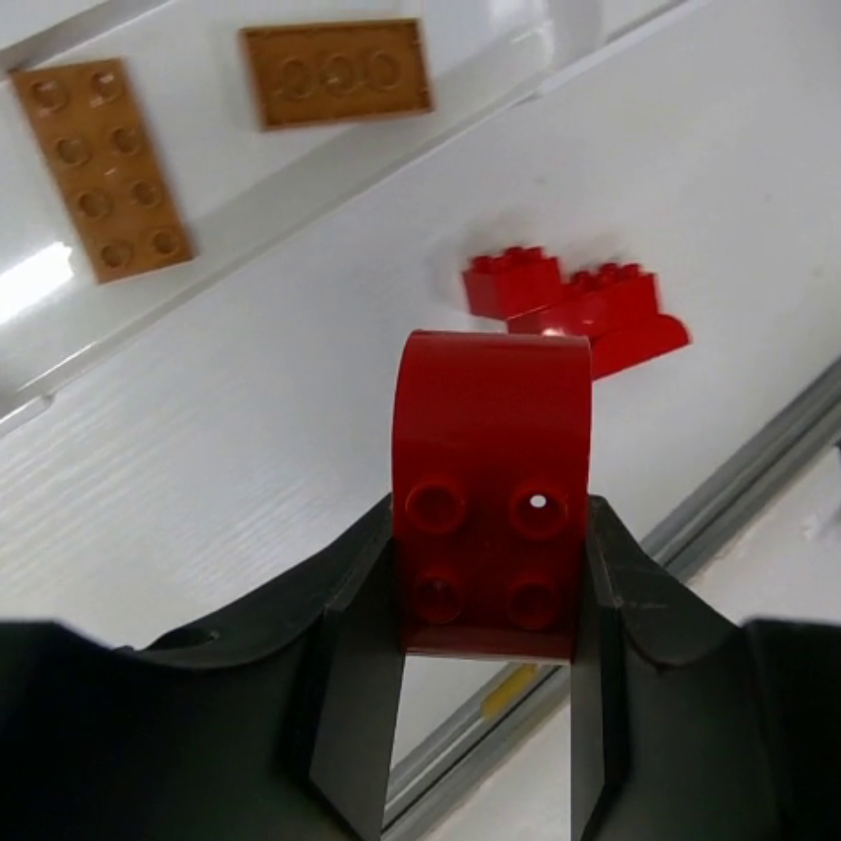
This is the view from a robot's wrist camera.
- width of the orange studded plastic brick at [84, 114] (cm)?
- ~3.0cm.
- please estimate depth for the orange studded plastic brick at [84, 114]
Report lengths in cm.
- ~21.3cm.
